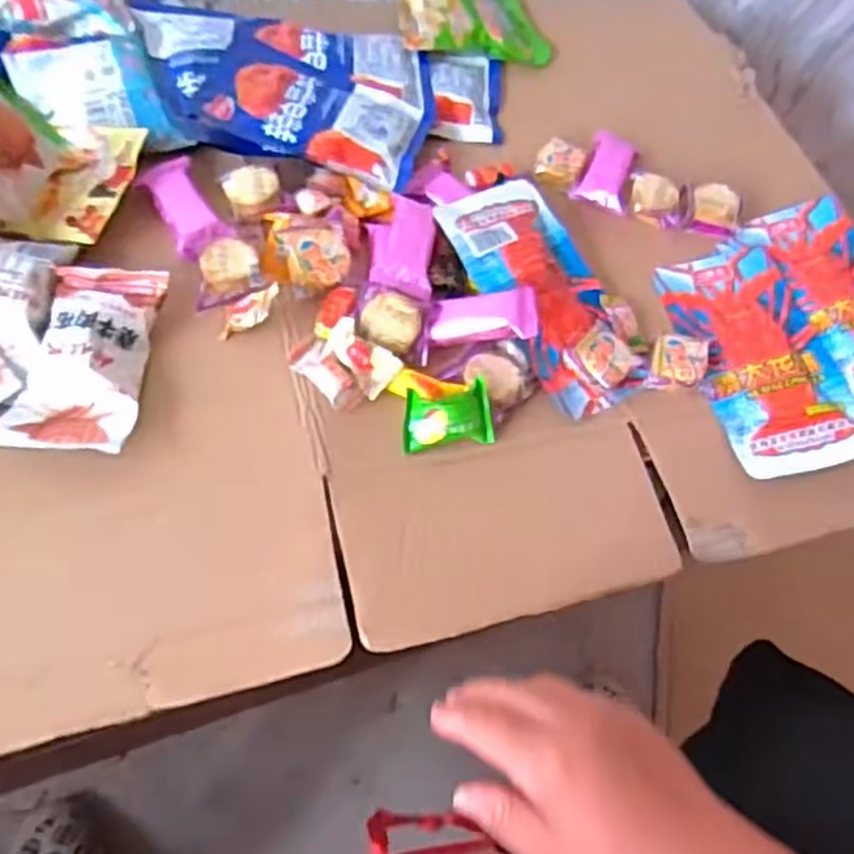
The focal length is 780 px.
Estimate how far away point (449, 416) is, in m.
0.515
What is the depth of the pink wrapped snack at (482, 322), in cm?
55.9
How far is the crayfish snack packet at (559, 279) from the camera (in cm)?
59.8
